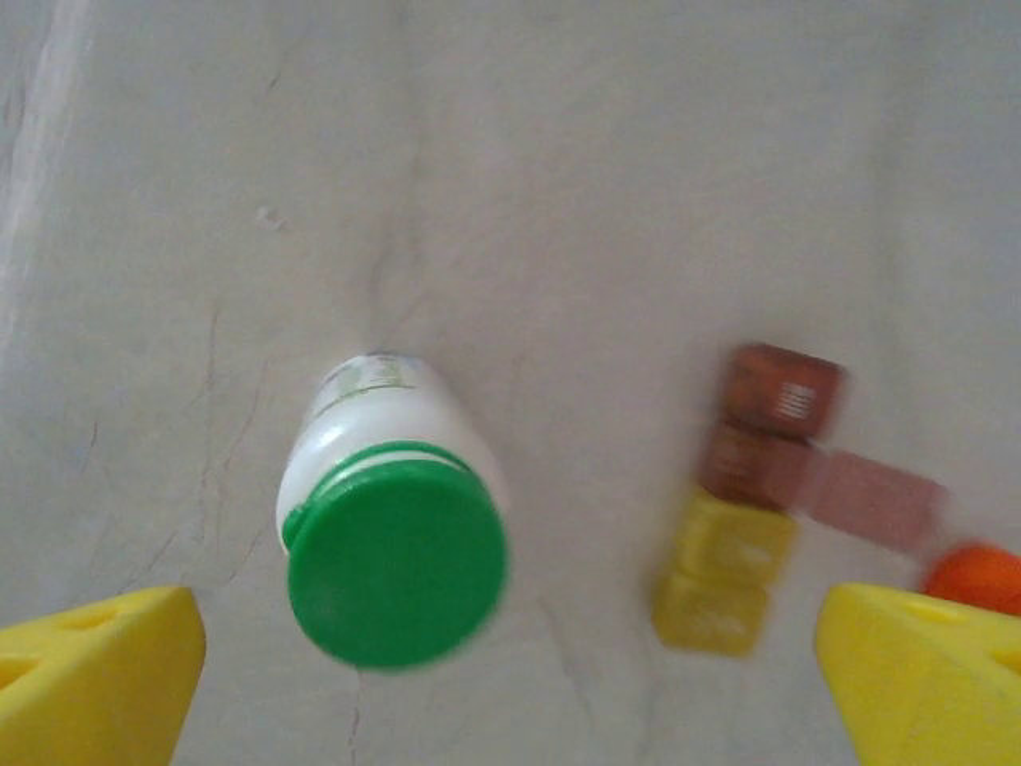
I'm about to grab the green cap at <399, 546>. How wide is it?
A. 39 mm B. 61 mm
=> A. 39 mm
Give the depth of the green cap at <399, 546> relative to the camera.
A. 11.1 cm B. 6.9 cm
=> A. 11.1 cm
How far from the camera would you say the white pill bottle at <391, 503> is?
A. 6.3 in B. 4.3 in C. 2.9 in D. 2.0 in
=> B. 4.3 in
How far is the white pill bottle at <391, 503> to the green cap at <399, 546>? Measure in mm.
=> 8 mm
